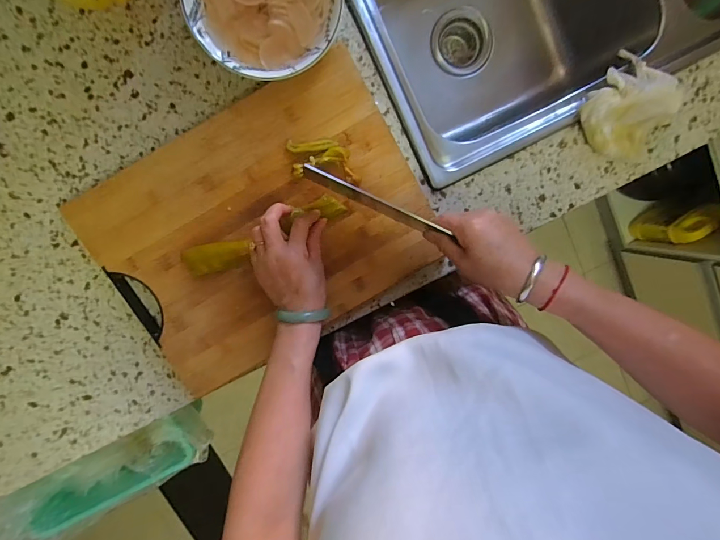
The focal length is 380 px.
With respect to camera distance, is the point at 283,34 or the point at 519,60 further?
the point at 519,60

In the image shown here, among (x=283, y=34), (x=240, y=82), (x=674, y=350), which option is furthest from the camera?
(x=240, y=82)

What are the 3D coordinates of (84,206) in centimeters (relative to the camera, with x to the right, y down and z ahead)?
(-33.0, -7.6, 45.6)

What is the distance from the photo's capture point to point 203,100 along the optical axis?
0.472m

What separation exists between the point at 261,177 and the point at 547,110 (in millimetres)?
395

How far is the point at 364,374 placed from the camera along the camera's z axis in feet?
1.150

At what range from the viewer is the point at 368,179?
1.574 feet

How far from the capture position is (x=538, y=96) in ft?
2.185

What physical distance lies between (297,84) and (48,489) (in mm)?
682

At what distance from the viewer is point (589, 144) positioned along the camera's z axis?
1.681 feet

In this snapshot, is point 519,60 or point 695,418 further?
point 519,60

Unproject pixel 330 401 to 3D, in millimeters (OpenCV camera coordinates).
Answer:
(-28, 124, 358)

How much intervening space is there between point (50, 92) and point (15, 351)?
1.101ft

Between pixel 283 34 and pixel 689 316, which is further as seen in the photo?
pixel 689 316

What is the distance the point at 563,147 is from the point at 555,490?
463 millimetres

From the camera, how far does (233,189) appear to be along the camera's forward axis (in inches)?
18.45

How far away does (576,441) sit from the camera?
21.4cm

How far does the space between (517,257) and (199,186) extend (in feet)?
1.222

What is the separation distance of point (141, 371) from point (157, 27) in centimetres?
43.7

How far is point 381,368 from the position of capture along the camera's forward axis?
1.149 ft

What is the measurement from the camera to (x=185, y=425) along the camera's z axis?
59.8 centimetres

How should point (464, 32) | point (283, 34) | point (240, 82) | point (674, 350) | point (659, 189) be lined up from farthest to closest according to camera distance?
1. point (659, 189)
2. point (464, 32)
3. point (240, 82)
4. point (283, 34)
5. point (674, 350)

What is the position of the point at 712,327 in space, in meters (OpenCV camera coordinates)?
(1.002, 0.162, 1.081)
